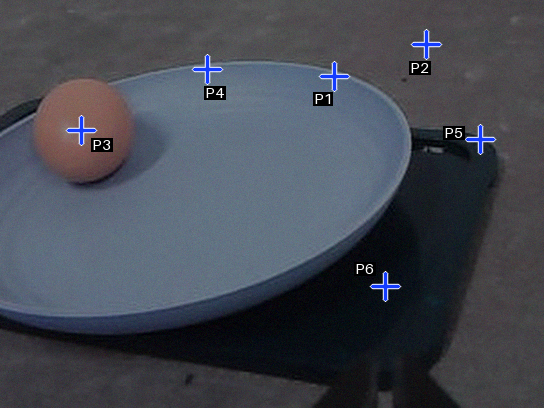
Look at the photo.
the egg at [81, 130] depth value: 37.3 centimeters.
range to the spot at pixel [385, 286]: 30.8 centimeters.
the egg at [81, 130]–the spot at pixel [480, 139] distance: 18.2 centimeters.
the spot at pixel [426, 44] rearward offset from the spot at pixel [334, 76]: 9.9 centimeters.
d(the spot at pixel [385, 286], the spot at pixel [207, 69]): 17.8 centimeters.
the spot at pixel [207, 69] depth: 43.1 centimeters.
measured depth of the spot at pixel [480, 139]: 37.8 centimeters.
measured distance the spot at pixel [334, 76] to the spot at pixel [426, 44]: 12.4 centimeters.
